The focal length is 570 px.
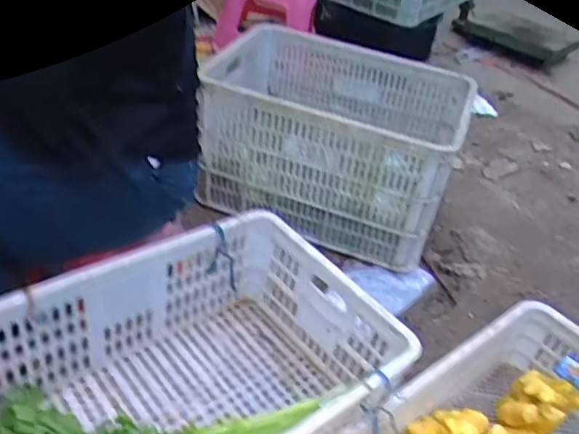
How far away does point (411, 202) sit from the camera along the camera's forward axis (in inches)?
49.93

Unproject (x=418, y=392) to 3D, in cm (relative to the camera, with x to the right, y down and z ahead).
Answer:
(23.1, 31.5, 102.2)

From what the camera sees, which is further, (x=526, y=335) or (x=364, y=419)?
(x=526, y=335)

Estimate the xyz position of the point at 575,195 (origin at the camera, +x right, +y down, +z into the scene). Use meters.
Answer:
(0.872, -0.065, 1.737)

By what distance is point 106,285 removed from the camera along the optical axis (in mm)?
930

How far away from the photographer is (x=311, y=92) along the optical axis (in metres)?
1.653

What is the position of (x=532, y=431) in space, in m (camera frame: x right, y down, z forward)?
(0.412, 0.362, 0.965)

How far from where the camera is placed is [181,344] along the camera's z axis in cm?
108.9

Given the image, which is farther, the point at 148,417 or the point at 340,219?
the point at 340,219

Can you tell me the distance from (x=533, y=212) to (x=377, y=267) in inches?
21.95

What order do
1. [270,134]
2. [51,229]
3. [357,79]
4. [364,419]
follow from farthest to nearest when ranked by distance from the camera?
[357,79] → [270,134] → [51,229] → [364,419]

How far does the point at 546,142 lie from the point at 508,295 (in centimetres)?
89.7

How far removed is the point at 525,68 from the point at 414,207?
63.57 inches

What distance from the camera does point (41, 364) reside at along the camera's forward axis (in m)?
0.926

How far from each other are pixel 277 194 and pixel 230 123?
20.4 cm

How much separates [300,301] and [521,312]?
16.11 inches

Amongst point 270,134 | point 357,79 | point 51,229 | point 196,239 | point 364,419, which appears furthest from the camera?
point 357,79

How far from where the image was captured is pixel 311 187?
1345 mm

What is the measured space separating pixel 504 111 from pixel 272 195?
1.232m

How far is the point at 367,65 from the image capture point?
5.222ft

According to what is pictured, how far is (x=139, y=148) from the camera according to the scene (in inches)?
37.01

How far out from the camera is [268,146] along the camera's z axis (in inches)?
51.96
